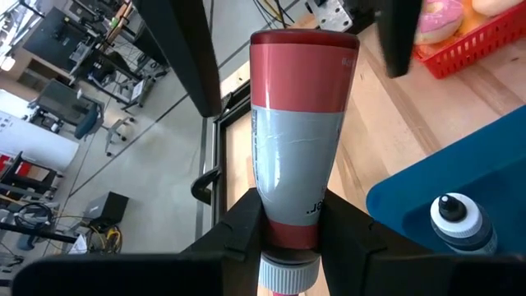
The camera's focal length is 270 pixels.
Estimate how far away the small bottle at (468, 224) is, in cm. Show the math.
Physical size ≈ 4.1 cm
Edge pixels: (431, 224), (491, 224)
Apparent size = 491 − 431 = 60 px
Depth = focal length × physical size ÷ apparent size = 270 × 4.1 ÷ 60 = 18.4 cm
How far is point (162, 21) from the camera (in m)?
0.076
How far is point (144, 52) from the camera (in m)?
3.820
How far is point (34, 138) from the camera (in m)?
4.588
